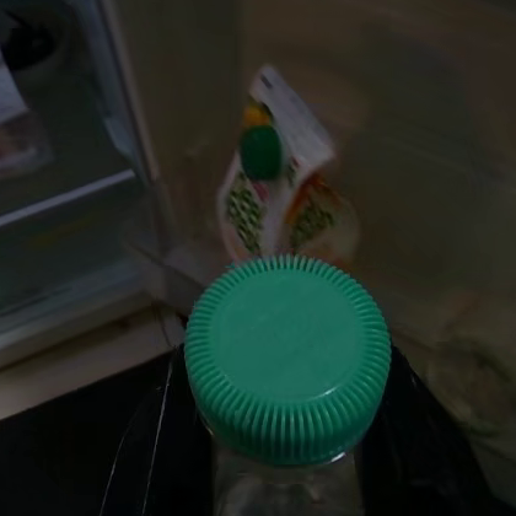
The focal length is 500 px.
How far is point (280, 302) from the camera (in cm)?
7.5
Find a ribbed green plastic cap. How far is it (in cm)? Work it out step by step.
Location: (288, 340)
Opposite edges: (288, 256), (288, 465)
Size in pixels = 465 - 256 = 209 px
Real size ≈ 3.2 cm
Distance from the camera = focal length × real size / size in pixels = 500 × 3.2 / 209 = 7.7 cm
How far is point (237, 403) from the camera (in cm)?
6.5
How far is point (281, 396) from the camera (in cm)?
6.5
